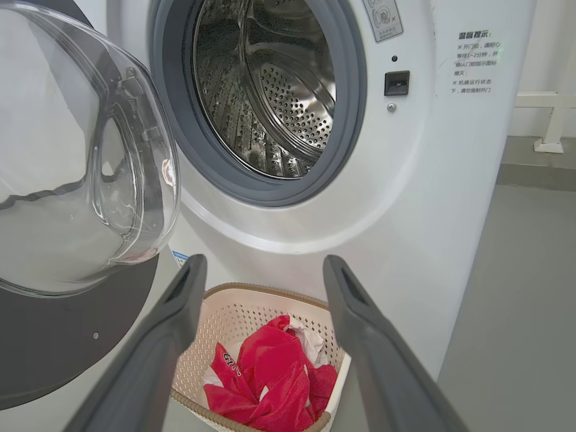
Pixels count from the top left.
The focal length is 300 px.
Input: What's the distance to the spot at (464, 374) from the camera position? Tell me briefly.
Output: Close to 493 mm.
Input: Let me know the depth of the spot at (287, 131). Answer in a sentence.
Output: I'd estimate 743 mm.
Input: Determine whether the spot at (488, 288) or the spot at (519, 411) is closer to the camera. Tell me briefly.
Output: The spot at (519, 411), by the look of it.
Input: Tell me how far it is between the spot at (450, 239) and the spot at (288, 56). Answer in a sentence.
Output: It comes to 527 mm.
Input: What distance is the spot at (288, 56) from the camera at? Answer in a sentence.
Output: The depth is 654 mm.
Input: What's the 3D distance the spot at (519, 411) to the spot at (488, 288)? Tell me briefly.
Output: Best guess: 245 mm.
